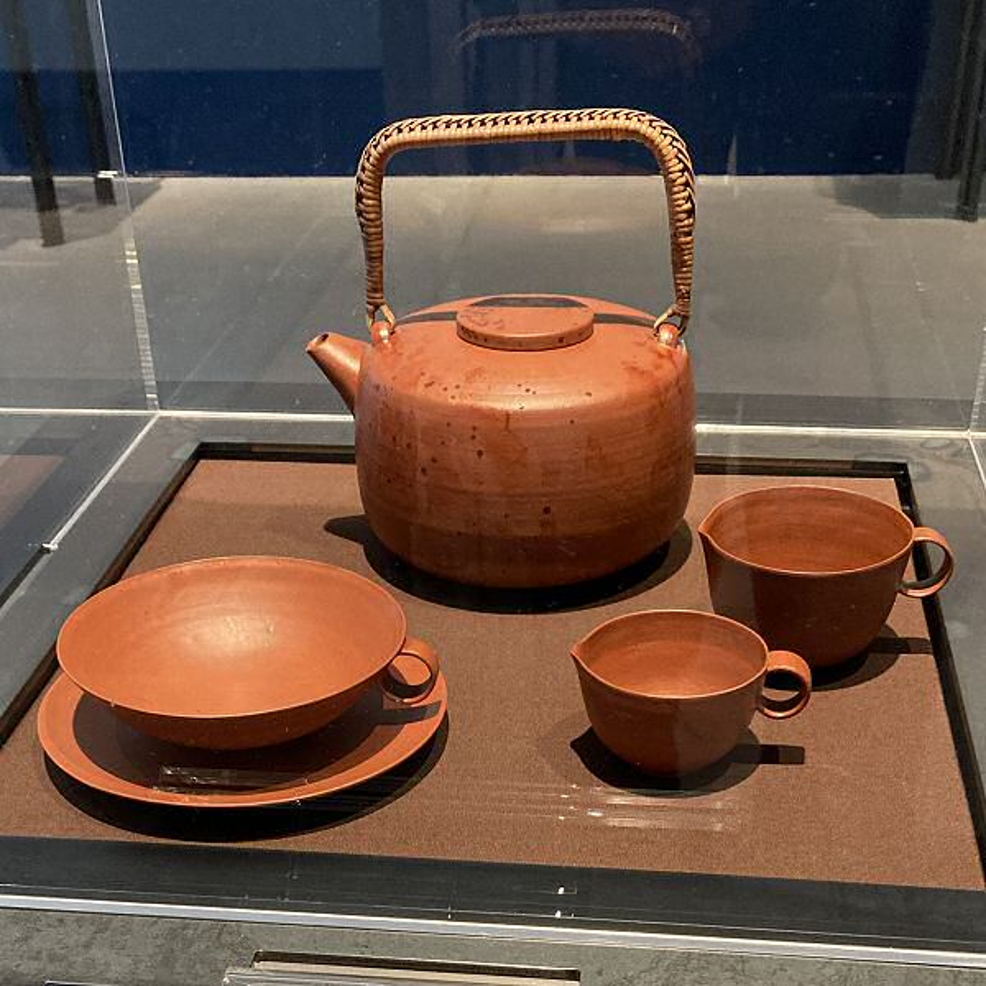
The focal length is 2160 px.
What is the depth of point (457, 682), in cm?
90.1
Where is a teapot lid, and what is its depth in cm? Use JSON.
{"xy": [525, 322], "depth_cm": 94.3}
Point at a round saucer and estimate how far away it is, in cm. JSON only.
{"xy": [239, 769], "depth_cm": 83.0}
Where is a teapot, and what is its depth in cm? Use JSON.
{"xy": [521, 393], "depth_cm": 91.0}
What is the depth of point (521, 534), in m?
0.92
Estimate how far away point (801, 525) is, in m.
0.94
